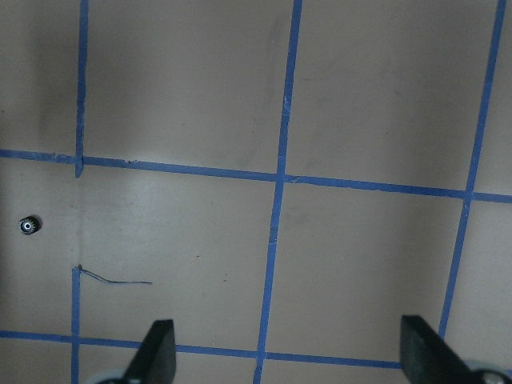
Q: The small black bearing gear is how far from the camera (mm)?
A: 455
Q: Should you shift left or right to be lined up with the small black bearing gear?
A: left
